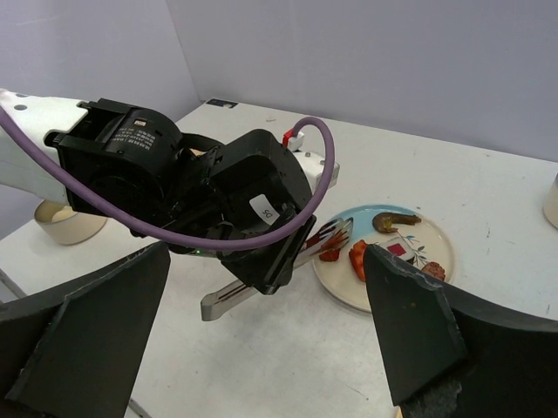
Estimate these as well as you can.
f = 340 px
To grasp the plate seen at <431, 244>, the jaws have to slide right.
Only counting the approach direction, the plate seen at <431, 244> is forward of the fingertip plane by 212 mm.
